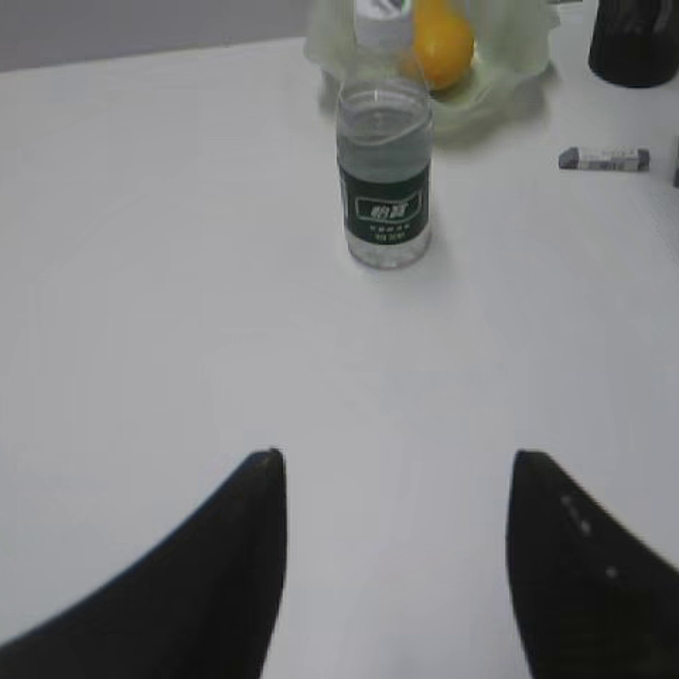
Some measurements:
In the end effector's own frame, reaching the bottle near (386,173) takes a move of 0.0 cm to the left, 0.5 cm up and 31.9 cm forward.
